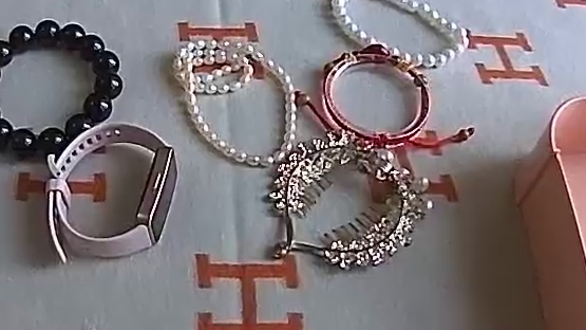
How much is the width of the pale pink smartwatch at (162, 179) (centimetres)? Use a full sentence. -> The span of the pale pink smartwatch at (162, 179) from edge to edge is 5.8 centimetres.
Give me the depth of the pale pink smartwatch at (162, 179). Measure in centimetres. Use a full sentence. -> From where the picture was taken, the pale pink smartwatch at (162, 179) is about 28.8 centimetres away.
